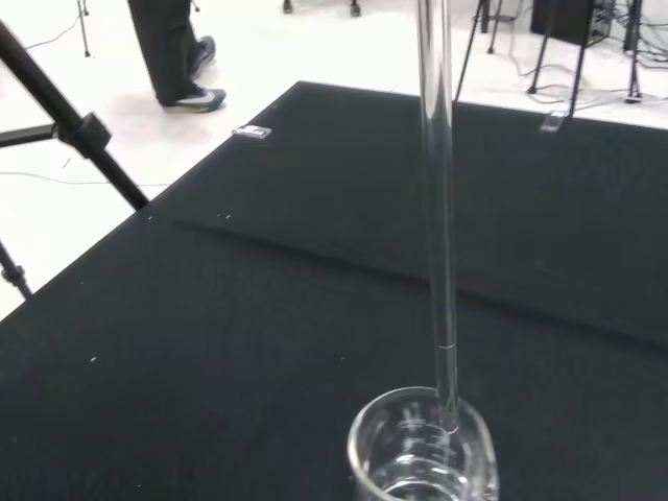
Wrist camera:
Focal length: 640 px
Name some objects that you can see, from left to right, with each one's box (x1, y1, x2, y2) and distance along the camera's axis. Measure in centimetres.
black tripod: [0, 22, 148, 297]; 64.4 cm
dark sneaker: [164, 87, 226, 114]; 246.6 cm
dark sneaker: [191, 35, 216, 80]; 276.5 cm
clear glass beaker: [348, 387, 499, 501]; 35.5 cm

